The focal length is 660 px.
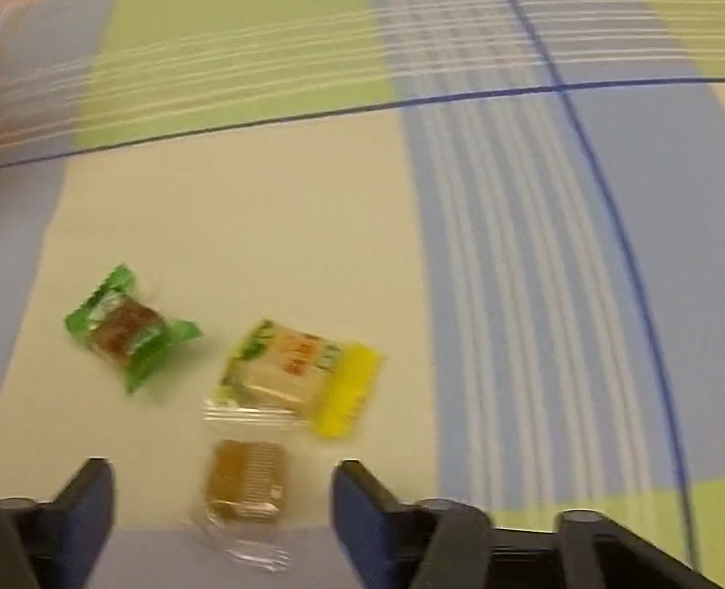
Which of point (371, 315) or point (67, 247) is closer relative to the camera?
point (371, 315)

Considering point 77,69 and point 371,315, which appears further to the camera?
point 77,69

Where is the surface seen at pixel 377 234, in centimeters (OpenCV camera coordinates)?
(0.5, -2.1, 23.4)

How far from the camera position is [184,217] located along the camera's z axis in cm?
24.7

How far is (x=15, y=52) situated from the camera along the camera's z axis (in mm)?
345

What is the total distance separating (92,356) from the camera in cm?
21.2

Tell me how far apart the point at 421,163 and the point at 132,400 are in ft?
0.45

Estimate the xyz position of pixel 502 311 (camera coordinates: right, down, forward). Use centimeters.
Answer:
(4.5, 0.5, 21.0)

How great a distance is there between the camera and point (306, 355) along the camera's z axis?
0.634ft

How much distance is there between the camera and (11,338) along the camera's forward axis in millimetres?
219

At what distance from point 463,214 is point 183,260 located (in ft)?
0.33

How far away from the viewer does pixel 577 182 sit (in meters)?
0.24

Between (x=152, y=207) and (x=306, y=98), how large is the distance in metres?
0.08

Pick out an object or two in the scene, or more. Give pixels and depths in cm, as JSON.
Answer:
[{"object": "brown candy", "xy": [243, 481], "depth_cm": 17.5}]

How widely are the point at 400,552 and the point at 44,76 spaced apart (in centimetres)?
32.7

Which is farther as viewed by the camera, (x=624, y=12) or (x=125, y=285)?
(x=624, y=12)

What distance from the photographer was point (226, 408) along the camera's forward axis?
0.20 m

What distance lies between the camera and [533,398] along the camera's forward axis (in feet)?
0.63
